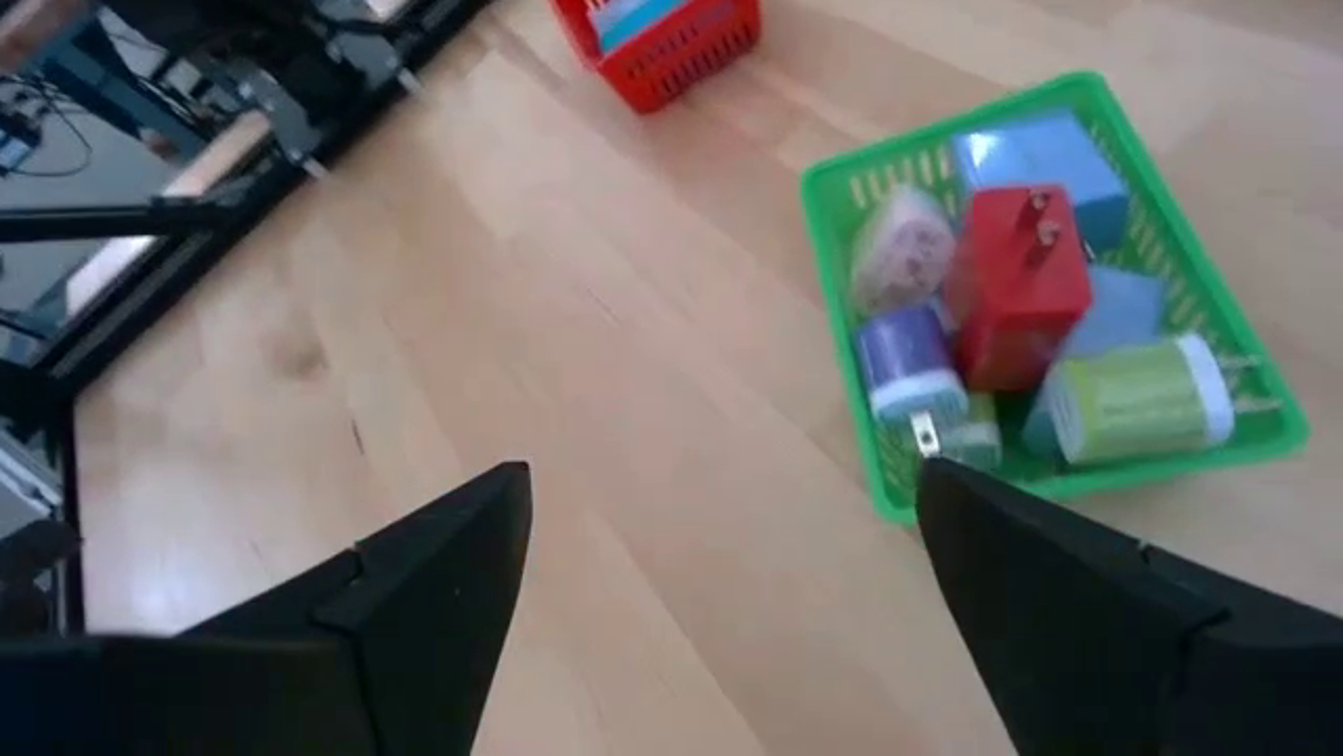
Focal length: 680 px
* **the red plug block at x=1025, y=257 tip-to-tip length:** 6.8cm.
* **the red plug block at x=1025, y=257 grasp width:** 4.4cm.
